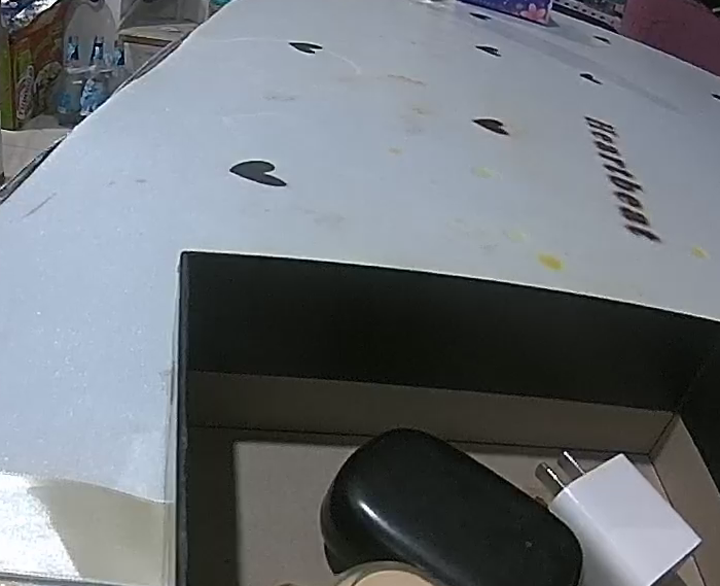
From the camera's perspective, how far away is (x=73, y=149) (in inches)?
15.57

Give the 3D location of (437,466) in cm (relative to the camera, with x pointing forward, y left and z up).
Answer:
(21.6, -2.3, -4.8)

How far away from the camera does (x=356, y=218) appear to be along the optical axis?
0.393 metres

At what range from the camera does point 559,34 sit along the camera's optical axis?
0.921 m

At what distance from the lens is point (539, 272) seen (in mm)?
397

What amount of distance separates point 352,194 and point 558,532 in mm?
248

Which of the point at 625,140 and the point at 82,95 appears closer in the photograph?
the point at 625,140

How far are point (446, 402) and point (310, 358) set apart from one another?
0.051 m

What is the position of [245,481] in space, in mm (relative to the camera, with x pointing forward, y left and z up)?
(231, 35, -58)

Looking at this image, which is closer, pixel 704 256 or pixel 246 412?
pixel 246 412

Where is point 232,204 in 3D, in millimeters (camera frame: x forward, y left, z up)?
(378, 62, 45)

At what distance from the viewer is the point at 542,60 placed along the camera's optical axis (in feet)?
2.560

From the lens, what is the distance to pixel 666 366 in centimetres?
26.7

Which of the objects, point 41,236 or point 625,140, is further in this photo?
point 625,140

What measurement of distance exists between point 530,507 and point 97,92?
2.143 metres

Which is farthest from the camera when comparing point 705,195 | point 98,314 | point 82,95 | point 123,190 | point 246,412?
point 82,95

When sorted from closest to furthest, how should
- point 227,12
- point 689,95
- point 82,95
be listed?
point 227,12 < point 689,95 < point 82,95

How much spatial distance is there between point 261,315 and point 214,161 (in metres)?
0.210

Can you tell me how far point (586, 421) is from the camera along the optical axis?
0.898 ft

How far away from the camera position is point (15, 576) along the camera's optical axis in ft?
0.600

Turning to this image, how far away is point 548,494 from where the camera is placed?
261mm

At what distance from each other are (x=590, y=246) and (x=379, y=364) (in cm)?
24.2

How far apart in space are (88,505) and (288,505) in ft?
0.200
